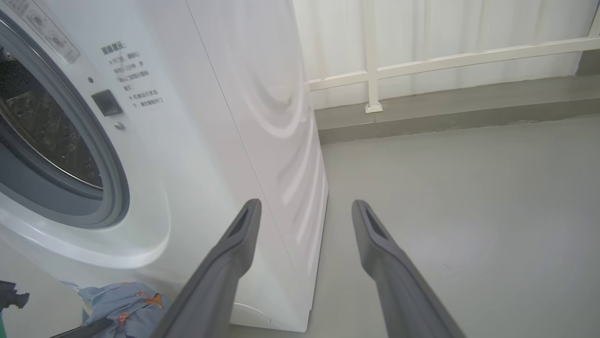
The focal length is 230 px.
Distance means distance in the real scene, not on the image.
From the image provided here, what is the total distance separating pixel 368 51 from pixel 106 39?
99.7 cm

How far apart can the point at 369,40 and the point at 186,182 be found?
0.982 m

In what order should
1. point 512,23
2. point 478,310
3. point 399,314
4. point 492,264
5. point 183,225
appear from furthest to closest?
1. point 512,23
2. point 492,264
3. point 478,310
4. point 183,225
5. point 399,314

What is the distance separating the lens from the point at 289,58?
1.444 feet

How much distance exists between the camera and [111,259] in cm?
40.1

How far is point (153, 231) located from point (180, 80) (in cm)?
24.7

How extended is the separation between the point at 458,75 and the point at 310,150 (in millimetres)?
928

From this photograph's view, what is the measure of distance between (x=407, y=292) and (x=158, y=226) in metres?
0.342

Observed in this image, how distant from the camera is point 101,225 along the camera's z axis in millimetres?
353

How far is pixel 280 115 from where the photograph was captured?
1.215 feet

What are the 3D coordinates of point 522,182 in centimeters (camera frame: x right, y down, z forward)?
(63.7, -1.5, 62.6)

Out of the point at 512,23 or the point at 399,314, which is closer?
the point at 399,314

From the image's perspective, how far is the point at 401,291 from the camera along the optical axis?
0.066 metres

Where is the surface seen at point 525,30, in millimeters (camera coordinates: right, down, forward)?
(869, -603, 814)

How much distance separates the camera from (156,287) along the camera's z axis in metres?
0.411

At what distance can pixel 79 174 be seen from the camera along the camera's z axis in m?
0.420

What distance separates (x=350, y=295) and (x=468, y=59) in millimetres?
1022

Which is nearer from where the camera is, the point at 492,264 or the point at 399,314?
the point at 399,314

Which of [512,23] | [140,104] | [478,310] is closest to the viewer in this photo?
[140,104]

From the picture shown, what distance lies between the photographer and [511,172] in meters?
0.669

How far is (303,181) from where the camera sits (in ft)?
1.560

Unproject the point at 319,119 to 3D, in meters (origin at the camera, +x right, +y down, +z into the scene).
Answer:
(0.104, -0.340, 1.128)

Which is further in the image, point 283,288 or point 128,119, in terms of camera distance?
point 283,288
